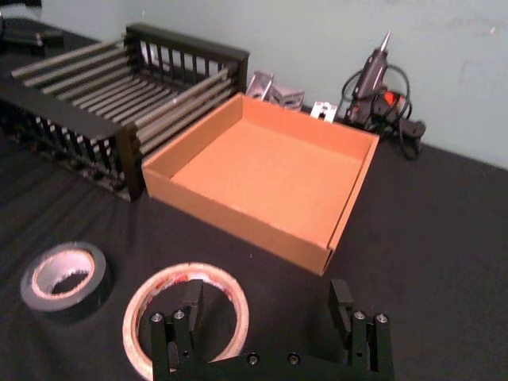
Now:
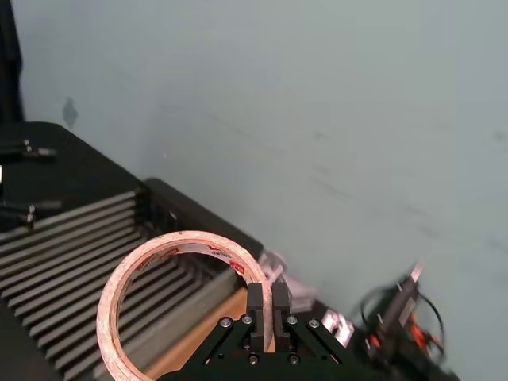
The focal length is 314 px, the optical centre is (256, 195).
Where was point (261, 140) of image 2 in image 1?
out of view
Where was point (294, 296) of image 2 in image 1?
[285, 96]
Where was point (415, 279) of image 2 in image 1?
[382, 48]
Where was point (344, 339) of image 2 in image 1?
[330, 120]
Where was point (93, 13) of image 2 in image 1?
out of view
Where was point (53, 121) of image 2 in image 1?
[18, 15]
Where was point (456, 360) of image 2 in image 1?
[423, 117]
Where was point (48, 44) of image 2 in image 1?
out of view
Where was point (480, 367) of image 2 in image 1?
[441, 115]
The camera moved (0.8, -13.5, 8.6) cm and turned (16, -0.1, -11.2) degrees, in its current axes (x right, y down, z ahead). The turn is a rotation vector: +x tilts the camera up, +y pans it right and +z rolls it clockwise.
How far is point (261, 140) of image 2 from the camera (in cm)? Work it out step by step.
Same point in image 1: out of view, so can't triangulate
Depth by eye ≈ 45.6 cm
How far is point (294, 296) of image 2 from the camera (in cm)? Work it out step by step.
Same point in image 1: (285, 96)
Lens distortion: small
Corrected for the turn = (285, 96) rotated by (-16, 0.1, 11.2) degrees = (294, 193)
Shift in y = 193 − 296 = -103 px
Pixels from centre = 193 − 195 = -2 px
Depth = (focal length × move down − pixels from centre × move ahead) / shift = (314 × (-13.5) − (-2) × 8.6) / (-103) = (-4239 − (-17.2)) / (-103) = -4221.8 / (-103) = 41.0 cm
